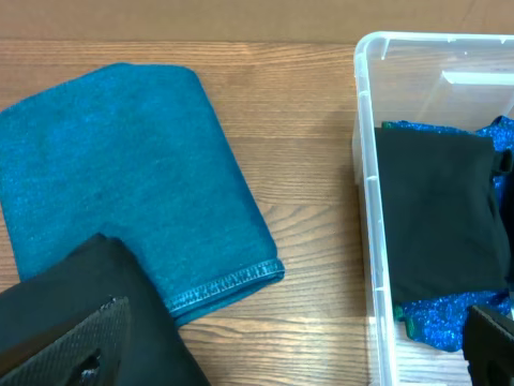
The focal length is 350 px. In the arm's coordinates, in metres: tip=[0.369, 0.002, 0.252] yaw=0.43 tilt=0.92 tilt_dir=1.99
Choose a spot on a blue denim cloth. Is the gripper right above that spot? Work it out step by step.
Blue denim cloth: pixel (114, 161)
Where the gripper would land: (286, 351)
Error right in the image ≈ -0.179 m
Error up in the image ≈ 0.170 m
Image right, in the arm's axes = (cos(yaw), sin(yaw)) = (cos(0.43), sin(0.43)) = (0.909, 0.417)
Image up, in the arm's axes = (-sin(yaw), cos(yaw)) = (-0.417, 0.909)
Move = error right × image right + error up × image up = -0.179 × (0.909, 0.417) + 0.170 × (-0.417, 0.909) = (-0.234, 0.080) m
New position = tip + move = (0.369, 0.002) + (-0.234, 0.080) = (0.135, 0.082) m
Length of the move = √((-0.234)² + 0.080²) = 0.247 m
Lined up (within 0.02 m)? 0.247 ≥ 0.02, so no
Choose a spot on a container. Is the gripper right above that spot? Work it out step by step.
Container: pixel (449, 79)
Where the gripper would land: (286, 351)
Error right in the image ≈ 0.156 m
Error up in the image ≈ 0.245 m
Image right, in the arm's axes = (cos(yaw), sin(yaw)) = (cos(0.43), sin(0.43)) = (0.909, 0.417)
Image up, in the arm's axes = (-sin(yaw), cos(yaw)) = (-0.417, 0.909)
Move = error right × image right + error up × image up = 0.156 × (0.909, 0.417) + 0.245 × (-0.417, 0.909) = (0.040, 0.288) m
New position = tip + move = (0.369, 0.002) + (0.040, 0.288) = (0.409, 0.290) m
Length of the move = √(0.040² + 0.288²) = 0.291 m
Lined up (within 0.02 m)? 0.291 ≥ 0.02, so no
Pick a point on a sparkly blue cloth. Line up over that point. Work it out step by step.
Sparkly blue cloth: pixel (435, 316)
Where the gripper would land: (286, 351)
Error right in the image ≈ 0.133 m
Error up in the image ≈ 0.028 m
Image right, in the arm's axes = (cos(yaw), sin(yaw)) = (cos(0.43), sin(0.43)) = (0.909, 0.417)
Image up, in the arm's axes = (-sin(yaw), cos(yaw)) = (-0.417, 0.909)
Move = error right × image right + error up × image up = 0.133 × (0.909, 0.417) + 0.028 × (-0.417, 0.909) = (0.109, 0.081) m
New position = tip + move = (0.369, 0.002) + (0.109, 0.081) = (0.478, 0.083) m
Length of the move = √(0.109² + 0.081²) = 0.136 m
Lined up before the move (within 0.02 m)? 0.136 ≥ 0.02, so no
